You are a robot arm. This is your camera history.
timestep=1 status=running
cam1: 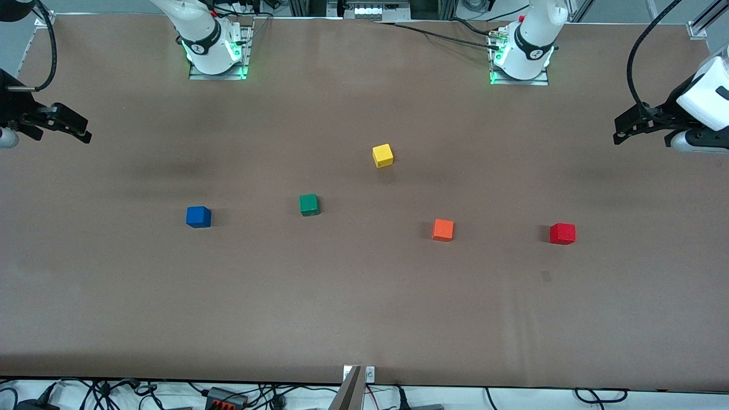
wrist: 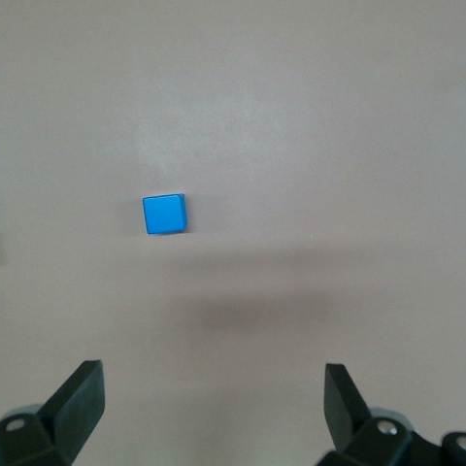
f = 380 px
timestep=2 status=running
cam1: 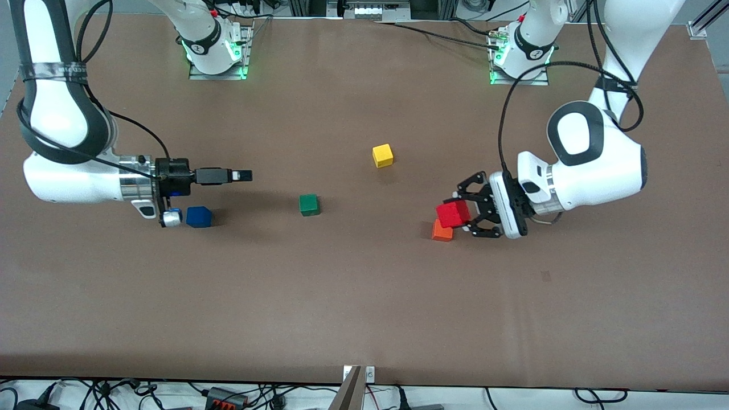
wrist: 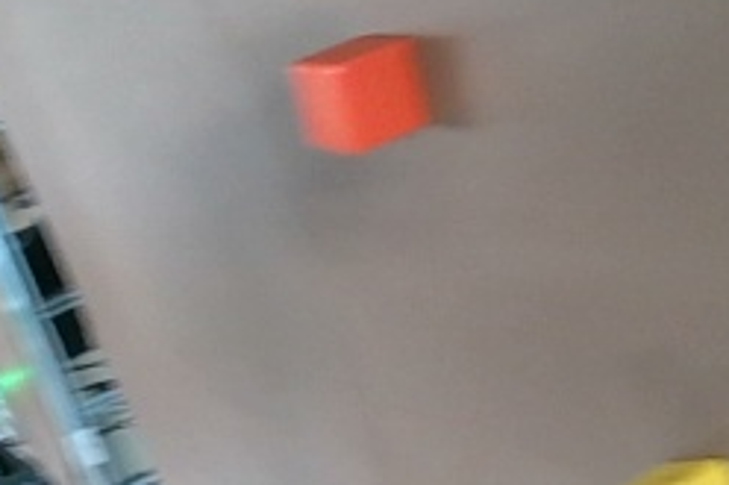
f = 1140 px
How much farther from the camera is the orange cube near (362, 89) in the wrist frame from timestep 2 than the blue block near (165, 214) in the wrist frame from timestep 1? 99 millimetres
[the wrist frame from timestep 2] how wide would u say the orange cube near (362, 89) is 74 millimetres
